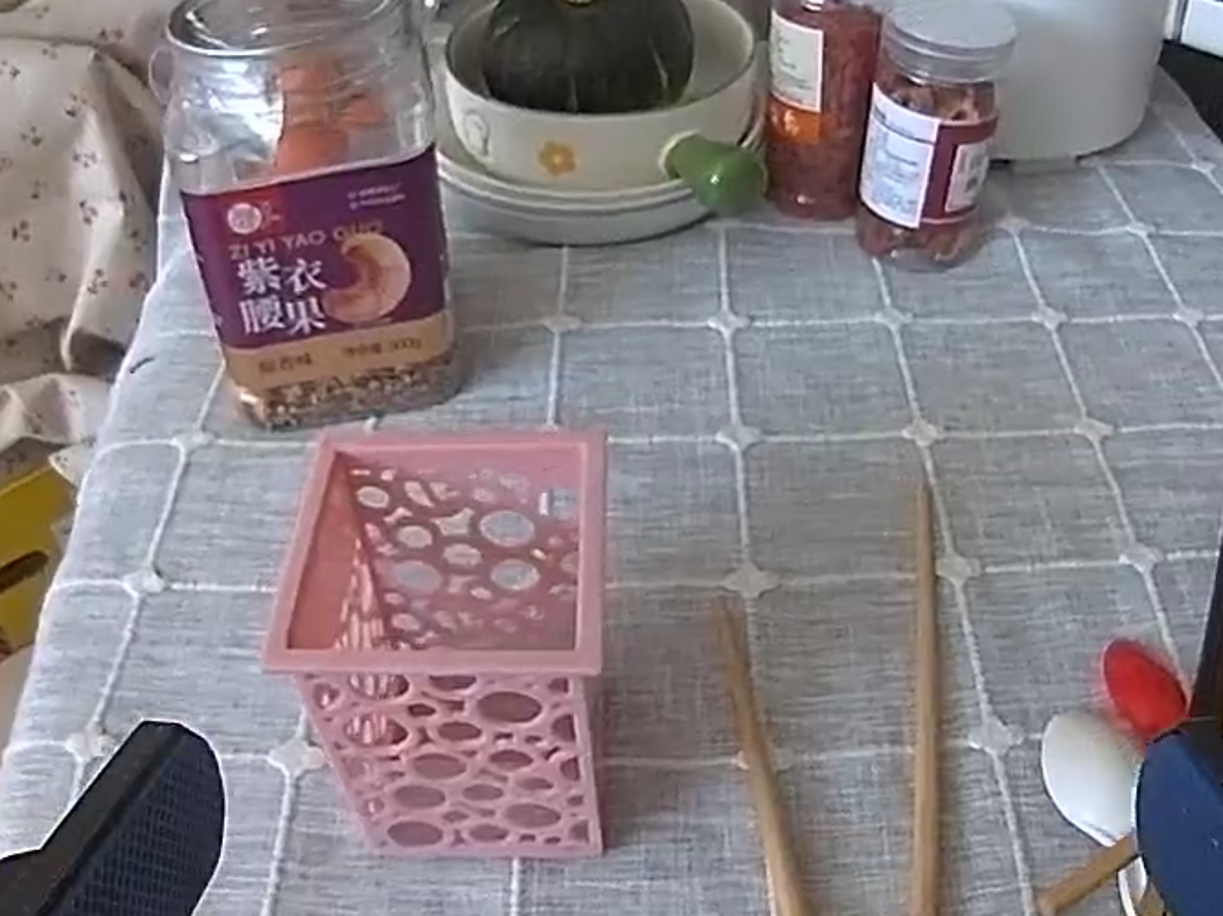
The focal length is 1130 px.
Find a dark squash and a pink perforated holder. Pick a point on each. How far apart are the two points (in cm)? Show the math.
Dark squash: pixel (591, 35), depth: about 48.8 cm
Pink perforated holder: pixel (438, 617), depth: about 33.5 cm
Offset across the image: about 23.4 cm
Depth offset = 48.8 - 33.5 = 15.3 cm
Straight-line distance = sqrt(offset across the image^2 + depth offset^2) = sqrt(23.4^2 + 15.3^2) = 28.0 cm
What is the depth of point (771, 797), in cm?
31.6
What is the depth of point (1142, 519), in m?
0.408
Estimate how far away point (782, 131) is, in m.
0.533
